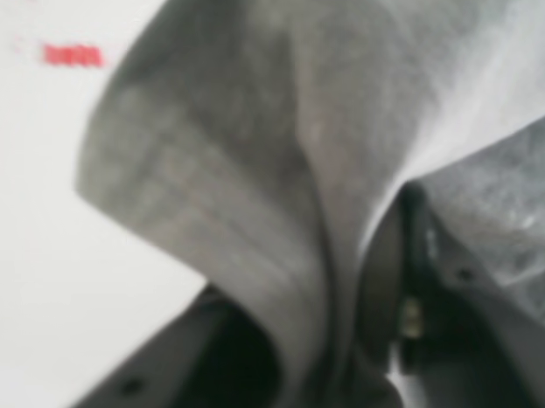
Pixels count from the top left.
The surface at (x=33, y=44) appears at a camera distance of 203 mm.
The distance between the lens and the surface at (x=54, y=221) is 204 mm.
Of the surface at (x=349, y=245) and the surface at (x=77, y=37), the one with the larger depth is the surface at (x=77, y=37).
The Euclidean distance from the surface at (x=33, y=44) to the surface at (x=48, y=83) measures 16 mm.
distance from the surface at (x=77, y=37) to the surface at (x=131, y=337) is roughly 119 mm
The depth of the surface at (x=66, y=63) is 202 mm.
The 3D distance between the surface at (x=349, y=245) and the surface at (x=54, y=221) comes to 147 mm.
The distance between the lens and the surface at (x=131, y=337) is 201 mm.
